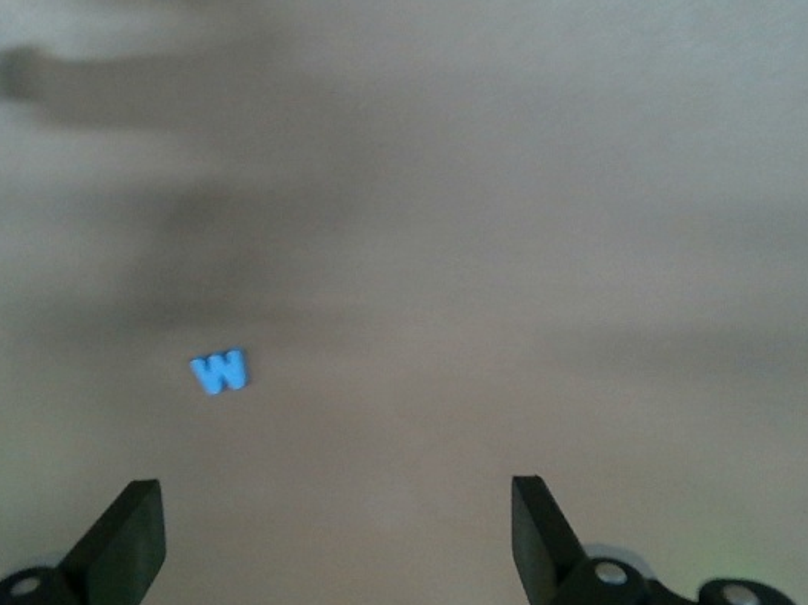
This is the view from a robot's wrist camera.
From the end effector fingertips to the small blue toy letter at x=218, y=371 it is 12.1 inches.
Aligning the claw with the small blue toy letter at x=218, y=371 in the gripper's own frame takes 4.2 inches to the left and 2.0 inches down.
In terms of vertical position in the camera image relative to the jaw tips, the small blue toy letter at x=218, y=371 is further up.
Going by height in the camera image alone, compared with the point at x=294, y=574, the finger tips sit higher.
